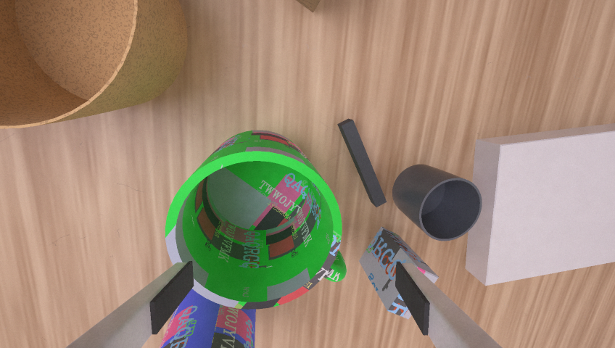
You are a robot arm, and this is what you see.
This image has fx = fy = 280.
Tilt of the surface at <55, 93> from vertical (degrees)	4
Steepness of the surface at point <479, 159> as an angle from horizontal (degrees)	90
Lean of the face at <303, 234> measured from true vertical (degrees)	1
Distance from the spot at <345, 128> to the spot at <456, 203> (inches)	4.4
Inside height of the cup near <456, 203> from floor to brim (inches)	1.6
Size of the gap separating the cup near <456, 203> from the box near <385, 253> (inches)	0.8
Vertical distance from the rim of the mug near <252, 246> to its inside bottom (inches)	3.2
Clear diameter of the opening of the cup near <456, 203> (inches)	1.8
